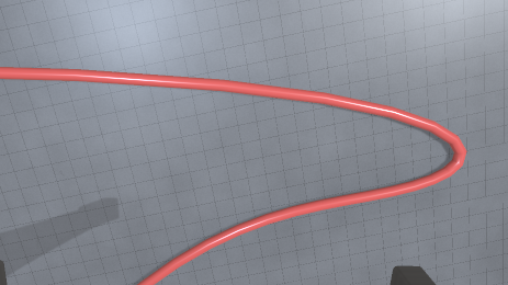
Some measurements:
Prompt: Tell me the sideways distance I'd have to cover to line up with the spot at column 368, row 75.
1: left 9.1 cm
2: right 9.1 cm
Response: 2

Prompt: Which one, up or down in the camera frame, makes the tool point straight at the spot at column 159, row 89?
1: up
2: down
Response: 1

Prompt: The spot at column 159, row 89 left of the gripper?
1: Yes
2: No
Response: 1

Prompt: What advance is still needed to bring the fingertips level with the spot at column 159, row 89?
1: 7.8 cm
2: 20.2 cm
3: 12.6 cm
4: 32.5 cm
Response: 3

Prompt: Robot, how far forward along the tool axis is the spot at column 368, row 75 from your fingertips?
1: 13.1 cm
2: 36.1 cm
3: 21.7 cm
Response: 1

